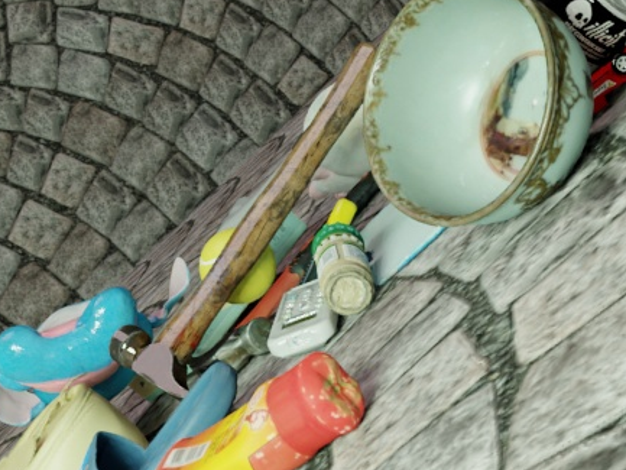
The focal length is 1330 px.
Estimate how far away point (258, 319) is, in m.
1.205
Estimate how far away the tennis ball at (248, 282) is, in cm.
112.3
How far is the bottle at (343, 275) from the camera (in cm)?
98.5
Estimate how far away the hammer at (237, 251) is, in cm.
106.4
